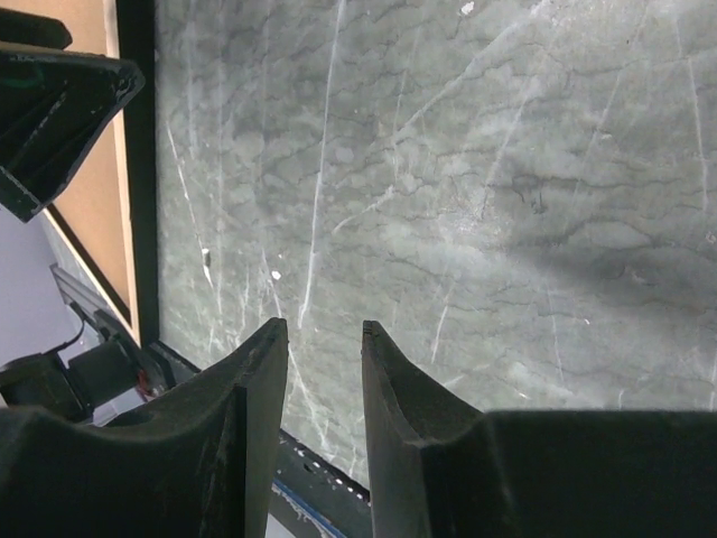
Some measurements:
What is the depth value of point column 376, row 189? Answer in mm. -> 191 mm
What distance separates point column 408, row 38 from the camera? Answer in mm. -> 155 mm
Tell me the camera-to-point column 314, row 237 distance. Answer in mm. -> 232 mm
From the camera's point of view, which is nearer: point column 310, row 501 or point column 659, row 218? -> Point column 659, row 218
